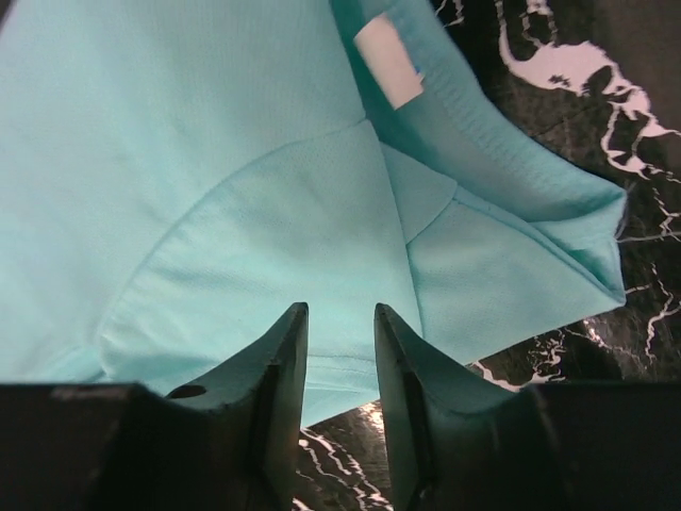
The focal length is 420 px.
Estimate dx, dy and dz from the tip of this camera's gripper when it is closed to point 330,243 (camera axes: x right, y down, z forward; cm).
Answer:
(-0.4, -2.6, 2.1)

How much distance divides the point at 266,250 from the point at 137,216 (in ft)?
0.203

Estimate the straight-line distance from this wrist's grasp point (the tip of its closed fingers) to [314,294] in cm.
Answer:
4.1

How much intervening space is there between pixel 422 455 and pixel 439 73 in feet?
0.385

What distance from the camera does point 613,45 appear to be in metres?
0.127

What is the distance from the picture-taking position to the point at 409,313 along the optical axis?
0.604ft

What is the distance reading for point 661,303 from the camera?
16.8cm

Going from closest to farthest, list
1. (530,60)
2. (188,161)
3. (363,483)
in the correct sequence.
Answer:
(530,60)
(188,161)
(363,483)

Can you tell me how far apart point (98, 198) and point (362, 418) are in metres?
0.181

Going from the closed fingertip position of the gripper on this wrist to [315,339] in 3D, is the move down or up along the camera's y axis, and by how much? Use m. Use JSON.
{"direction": "down", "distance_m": 0.020}

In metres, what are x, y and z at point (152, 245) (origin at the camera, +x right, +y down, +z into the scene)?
(-0.088, -0.007, 0.189)

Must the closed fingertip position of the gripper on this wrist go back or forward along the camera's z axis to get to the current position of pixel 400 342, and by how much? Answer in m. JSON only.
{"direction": "back", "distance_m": 0.043}

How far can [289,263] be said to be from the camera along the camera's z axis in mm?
179

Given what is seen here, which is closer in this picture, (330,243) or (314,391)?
(330,243)

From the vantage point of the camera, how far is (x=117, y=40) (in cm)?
14.9

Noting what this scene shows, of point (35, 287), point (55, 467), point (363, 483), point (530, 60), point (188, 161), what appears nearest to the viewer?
point (55, 467)

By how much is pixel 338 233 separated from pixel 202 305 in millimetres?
82

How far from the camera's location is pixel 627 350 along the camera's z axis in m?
0.183

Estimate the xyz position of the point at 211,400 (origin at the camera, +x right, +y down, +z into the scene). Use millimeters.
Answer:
(-22, 23, 68)

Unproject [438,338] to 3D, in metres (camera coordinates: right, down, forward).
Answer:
(0.043, 0.036, 0.191)

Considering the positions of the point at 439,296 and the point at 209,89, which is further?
the point at 439,296

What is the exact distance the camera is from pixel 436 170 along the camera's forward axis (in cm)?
15.6

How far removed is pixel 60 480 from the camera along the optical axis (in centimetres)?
3.0

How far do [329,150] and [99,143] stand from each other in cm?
10.1

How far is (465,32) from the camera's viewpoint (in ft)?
0.437

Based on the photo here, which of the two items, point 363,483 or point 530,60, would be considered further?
point 363,483

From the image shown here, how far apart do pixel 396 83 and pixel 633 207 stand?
0.098 m
